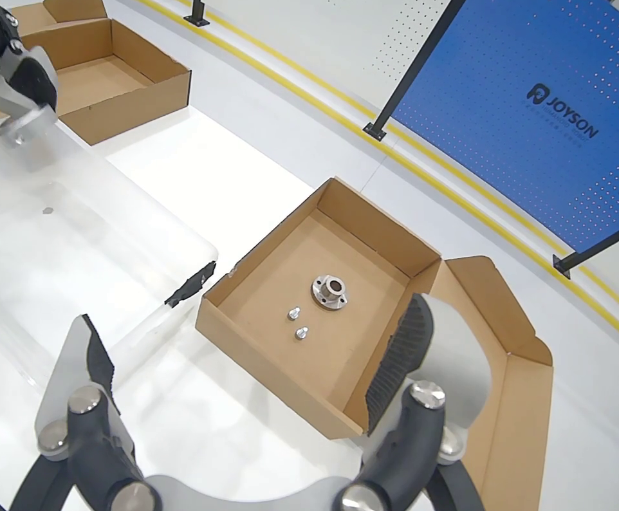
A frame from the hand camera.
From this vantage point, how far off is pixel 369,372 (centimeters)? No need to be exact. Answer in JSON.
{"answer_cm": 40}
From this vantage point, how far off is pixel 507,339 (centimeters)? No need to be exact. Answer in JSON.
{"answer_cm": 53}
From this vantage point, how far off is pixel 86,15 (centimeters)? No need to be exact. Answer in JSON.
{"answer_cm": 56}
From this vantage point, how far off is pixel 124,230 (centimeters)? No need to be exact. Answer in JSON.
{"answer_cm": 38}
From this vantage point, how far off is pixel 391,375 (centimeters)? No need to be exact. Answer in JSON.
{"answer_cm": 10}
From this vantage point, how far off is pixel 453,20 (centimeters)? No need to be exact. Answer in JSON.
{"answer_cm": 158}
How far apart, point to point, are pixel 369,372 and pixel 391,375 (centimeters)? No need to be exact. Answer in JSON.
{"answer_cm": 32}
